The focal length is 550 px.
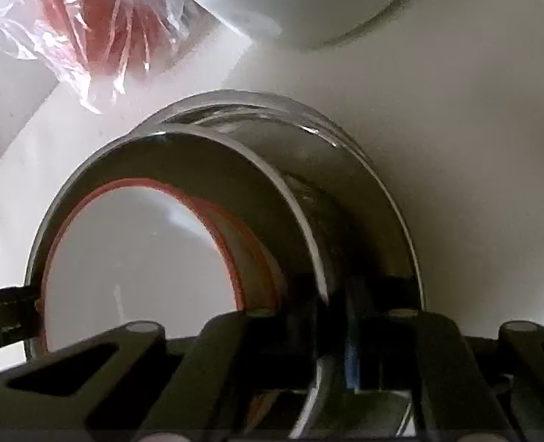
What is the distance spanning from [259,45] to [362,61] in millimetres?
53

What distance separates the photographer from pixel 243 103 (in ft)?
0.651

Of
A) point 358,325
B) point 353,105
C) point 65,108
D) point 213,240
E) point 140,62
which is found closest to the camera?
point 358,325

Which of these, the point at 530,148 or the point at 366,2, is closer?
the point at 530,148

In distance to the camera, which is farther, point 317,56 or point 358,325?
point 317,56

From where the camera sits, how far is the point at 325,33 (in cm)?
21.4

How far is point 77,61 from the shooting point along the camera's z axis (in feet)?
0.803

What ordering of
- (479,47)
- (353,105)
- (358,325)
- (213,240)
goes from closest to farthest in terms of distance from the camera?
(358,325) < (213,240) < (479,47) < (353,105)

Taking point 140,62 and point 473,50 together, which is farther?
point 140,62

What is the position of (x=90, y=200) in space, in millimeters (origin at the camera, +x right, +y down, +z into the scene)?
(-54, -5, 156)

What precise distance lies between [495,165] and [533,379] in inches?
4.68

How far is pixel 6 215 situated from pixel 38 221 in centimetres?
3.9

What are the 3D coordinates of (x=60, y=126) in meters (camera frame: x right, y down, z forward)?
(-0.129, -0.054, 0.308)

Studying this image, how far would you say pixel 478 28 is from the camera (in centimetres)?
18.5

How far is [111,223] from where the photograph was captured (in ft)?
0.502

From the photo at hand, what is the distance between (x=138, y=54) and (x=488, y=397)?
23.9cm

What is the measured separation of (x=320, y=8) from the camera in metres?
0.202

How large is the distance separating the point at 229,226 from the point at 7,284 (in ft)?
0.761

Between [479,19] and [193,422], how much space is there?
18.0 centimetres

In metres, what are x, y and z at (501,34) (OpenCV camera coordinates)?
(0.085, -0.068, 0.180)

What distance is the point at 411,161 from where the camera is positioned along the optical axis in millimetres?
191

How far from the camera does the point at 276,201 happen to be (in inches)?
5.58

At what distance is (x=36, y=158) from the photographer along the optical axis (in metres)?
0.315
